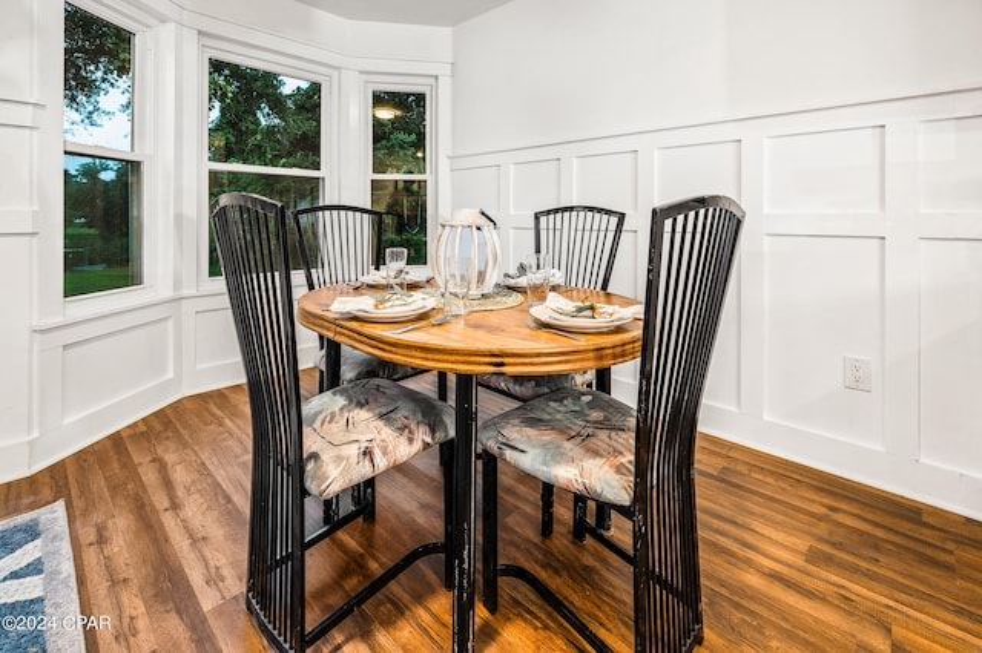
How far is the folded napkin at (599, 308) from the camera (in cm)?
131.7
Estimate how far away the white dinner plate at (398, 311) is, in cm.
132.6
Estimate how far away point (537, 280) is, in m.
1.76
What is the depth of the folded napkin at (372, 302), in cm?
140.7
